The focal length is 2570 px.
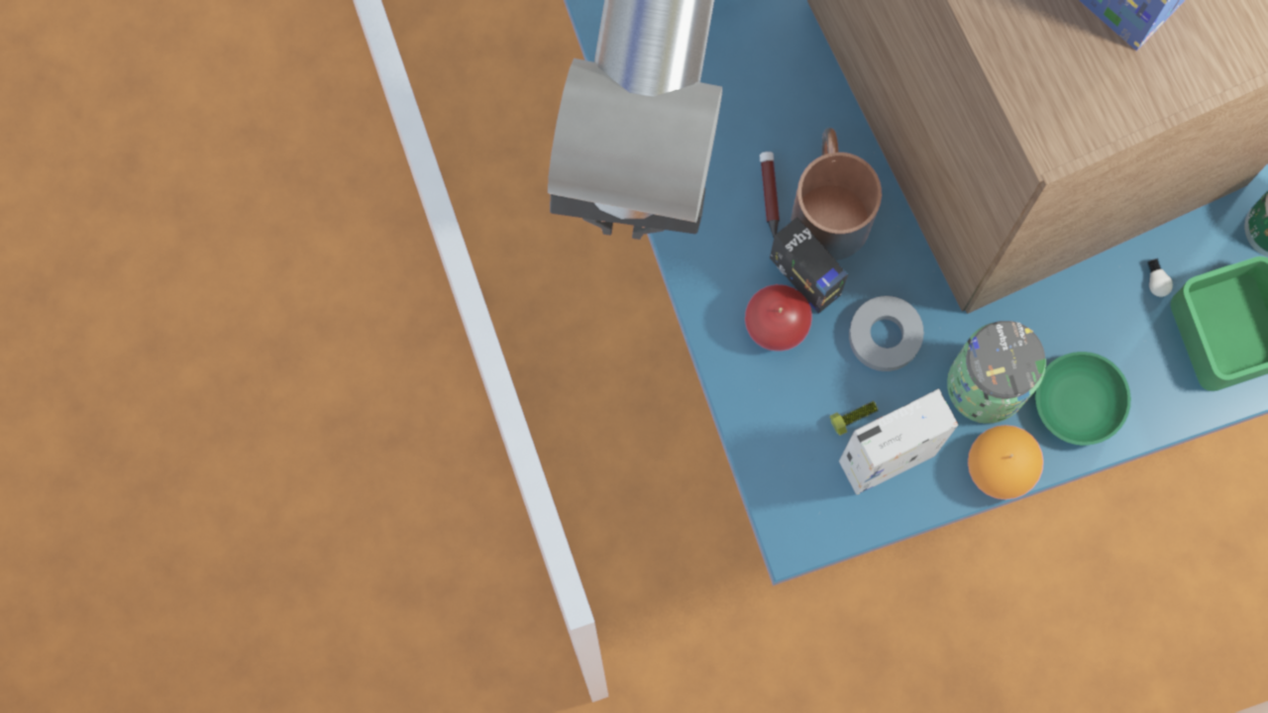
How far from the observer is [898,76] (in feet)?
7.497

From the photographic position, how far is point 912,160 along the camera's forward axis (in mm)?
2376

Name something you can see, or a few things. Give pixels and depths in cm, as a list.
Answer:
- jar [996,371]: 230.8 cm
- bowl [1083,398]: 243.7 cm

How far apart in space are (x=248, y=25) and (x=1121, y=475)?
1209 mm

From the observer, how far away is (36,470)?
10.153 feet

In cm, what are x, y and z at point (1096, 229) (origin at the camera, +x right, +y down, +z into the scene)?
(41.6, -11.4, 231.1)

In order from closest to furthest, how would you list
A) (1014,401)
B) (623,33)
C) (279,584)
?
(623,33) < (1014,401) < (279,584)

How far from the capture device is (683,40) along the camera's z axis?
1954 millimetres

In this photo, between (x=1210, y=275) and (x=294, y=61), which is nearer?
(x=1210, y=275)

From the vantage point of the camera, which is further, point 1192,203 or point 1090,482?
point 1090,482

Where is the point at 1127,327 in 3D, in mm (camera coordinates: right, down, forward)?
(472, -28, 2454)

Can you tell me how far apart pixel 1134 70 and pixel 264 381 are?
1419mm

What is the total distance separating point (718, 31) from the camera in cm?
251.1

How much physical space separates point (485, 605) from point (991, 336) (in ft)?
3.126

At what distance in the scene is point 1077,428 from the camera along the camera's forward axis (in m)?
2.431

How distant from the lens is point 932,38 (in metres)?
2.105

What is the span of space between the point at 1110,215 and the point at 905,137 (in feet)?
0.682

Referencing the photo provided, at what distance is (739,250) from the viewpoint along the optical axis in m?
2.469
